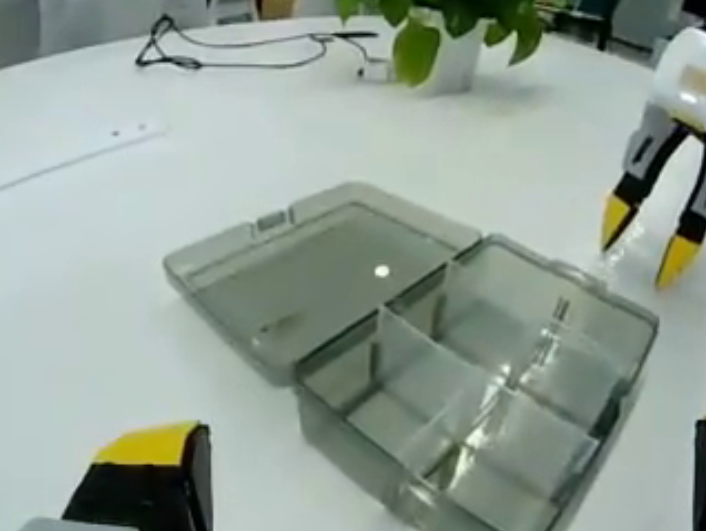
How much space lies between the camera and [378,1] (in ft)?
1.915

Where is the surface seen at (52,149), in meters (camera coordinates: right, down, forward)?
(-0.337, -0.112, 0.425)

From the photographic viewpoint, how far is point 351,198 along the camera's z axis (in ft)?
1.101

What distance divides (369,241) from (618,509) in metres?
0.213

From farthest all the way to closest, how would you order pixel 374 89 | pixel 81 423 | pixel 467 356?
pixel 374 89, pixel 467 356, pixel 81 423

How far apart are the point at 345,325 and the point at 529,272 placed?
0.114m

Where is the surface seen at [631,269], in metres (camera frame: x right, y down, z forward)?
(0.224, 0.007, 0.331)

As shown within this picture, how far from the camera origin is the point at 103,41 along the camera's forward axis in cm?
89.9

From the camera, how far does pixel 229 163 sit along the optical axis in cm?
42.5

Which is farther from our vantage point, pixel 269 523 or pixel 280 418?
pixel 280 418

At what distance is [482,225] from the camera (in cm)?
37.1

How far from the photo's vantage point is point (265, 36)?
0.929m

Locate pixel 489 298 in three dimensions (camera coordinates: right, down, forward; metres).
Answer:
(0.085, 0.022, 0.284)

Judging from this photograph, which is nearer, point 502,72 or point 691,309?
point 691,309

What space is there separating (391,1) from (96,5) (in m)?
0.757

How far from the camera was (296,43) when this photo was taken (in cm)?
88.8

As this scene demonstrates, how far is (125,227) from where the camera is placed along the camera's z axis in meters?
0.330

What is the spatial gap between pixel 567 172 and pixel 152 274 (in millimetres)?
431

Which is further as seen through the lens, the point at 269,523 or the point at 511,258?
the point at 511,258

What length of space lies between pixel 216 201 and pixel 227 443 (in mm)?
220

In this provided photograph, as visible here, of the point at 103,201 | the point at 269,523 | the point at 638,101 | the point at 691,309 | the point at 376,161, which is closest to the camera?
the point at 269,523

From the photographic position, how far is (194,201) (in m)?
0.368

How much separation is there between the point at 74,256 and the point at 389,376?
0.780ft
